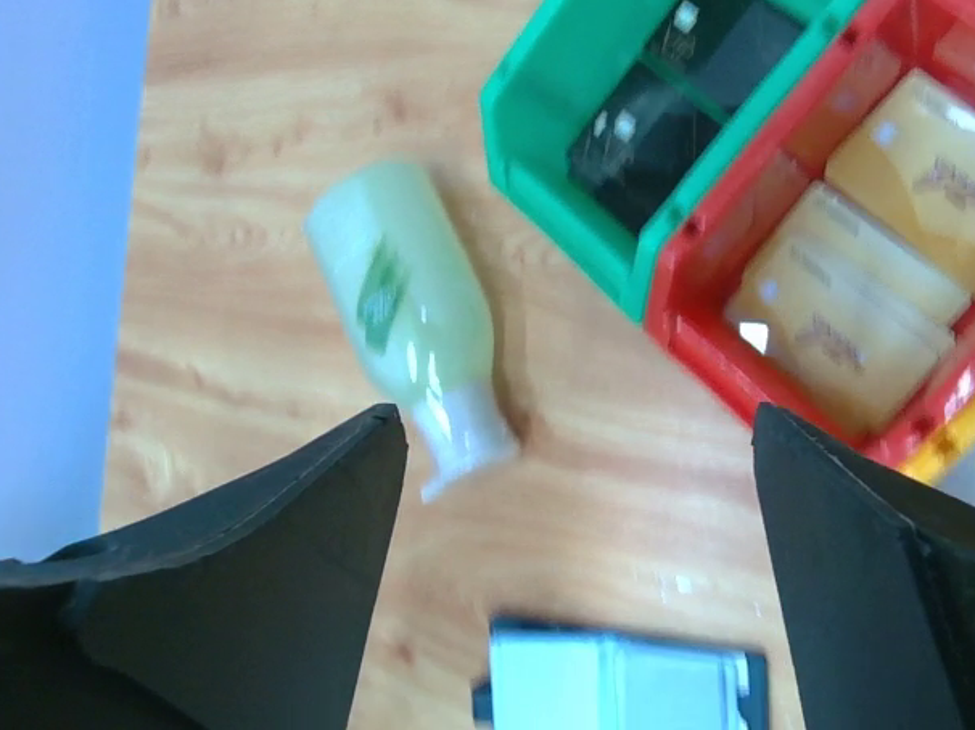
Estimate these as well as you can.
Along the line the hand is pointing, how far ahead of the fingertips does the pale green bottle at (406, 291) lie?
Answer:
173 millimeters or so.
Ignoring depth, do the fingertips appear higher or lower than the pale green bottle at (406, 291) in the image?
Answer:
The fingertips are lower in the image.
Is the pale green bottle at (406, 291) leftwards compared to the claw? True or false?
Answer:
true
